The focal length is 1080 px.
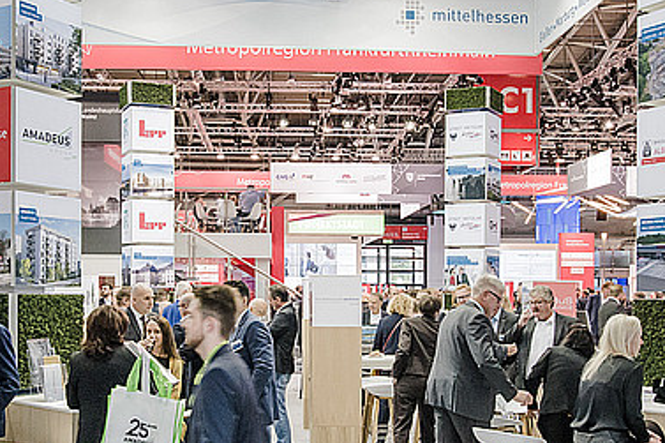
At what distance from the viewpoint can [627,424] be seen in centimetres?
483

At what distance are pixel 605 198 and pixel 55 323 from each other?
74.0 ft

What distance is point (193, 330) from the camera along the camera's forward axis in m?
3.20

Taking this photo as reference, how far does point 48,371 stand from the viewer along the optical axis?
5475 millimetres

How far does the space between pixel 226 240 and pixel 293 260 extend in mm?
3819

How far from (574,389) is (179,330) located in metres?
3.98

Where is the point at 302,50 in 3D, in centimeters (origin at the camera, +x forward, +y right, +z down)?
(1203, -33, -190)

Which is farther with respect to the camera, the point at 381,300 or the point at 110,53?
the point at 381,300

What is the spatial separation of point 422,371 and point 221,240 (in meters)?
14.3

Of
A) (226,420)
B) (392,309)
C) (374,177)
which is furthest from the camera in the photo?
(374,177)

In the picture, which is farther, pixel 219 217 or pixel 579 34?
pixel 219 217

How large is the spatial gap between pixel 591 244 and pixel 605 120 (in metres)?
6.81

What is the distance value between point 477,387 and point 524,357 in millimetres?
1711

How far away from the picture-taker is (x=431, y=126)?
2259 cm

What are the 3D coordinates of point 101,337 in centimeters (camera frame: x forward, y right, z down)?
(493, -103, 52)

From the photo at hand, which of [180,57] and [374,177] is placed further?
[374,177]

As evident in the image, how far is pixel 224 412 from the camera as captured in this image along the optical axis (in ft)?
9.96

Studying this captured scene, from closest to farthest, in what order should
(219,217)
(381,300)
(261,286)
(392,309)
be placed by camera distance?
(392,309) → (381,300) → (261,286) → (219,217)

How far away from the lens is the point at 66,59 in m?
6.02

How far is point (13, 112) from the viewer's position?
18.6ft

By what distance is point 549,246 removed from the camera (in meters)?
18.5

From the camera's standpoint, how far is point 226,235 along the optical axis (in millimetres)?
21113

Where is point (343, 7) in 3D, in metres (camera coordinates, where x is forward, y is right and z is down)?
(12.01, 0.12, -2.37)
